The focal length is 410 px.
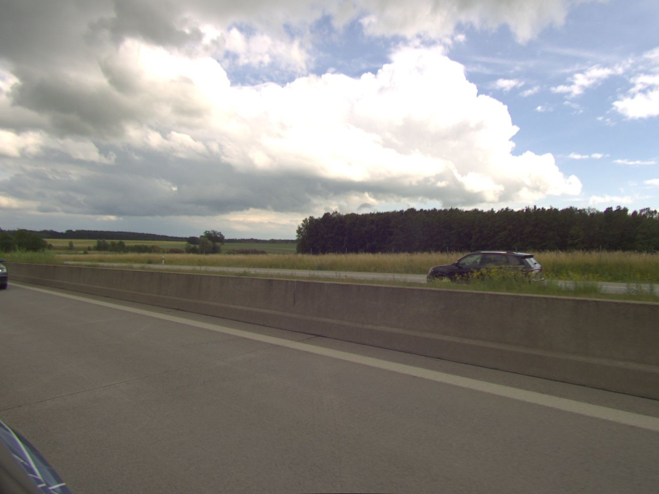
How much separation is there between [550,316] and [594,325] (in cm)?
47

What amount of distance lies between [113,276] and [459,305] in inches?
479

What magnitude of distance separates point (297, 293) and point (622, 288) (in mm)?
5139

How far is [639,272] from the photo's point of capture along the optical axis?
215 inches

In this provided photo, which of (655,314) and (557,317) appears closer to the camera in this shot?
(655,314)

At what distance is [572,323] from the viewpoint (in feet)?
14.6

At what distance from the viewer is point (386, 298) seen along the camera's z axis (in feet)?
20.3

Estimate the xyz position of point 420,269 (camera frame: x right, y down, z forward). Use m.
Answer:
(6.97, 1.64, 30.94)

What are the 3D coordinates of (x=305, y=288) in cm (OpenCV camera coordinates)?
(-42, 74, 752)

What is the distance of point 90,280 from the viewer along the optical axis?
15.3m

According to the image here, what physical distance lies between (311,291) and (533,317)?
3.80 m

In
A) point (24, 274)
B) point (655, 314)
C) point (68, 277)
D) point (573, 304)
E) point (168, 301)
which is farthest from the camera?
point (24, 274)

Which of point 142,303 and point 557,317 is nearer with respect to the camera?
point 557,317

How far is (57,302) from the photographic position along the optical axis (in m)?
12.8

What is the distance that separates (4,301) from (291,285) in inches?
432

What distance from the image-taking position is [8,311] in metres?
10.9

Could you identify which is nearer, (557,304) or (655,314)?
(655,314)

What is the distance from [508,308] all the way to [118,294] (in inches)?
476

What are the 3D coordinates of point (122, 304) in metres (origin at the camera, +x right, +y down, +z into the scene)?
(-5.83, 1.59, 11.92)

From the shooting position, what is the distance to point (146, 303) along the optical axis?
11801 millimetres

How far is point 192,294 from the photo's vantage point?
1017 centimetres

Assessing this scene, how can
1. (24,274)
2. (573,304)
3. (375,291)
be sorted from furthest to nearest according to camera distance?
(24,274)
(375,291)
(573,304)

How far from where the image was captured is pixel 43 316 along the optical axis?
10.1 meters
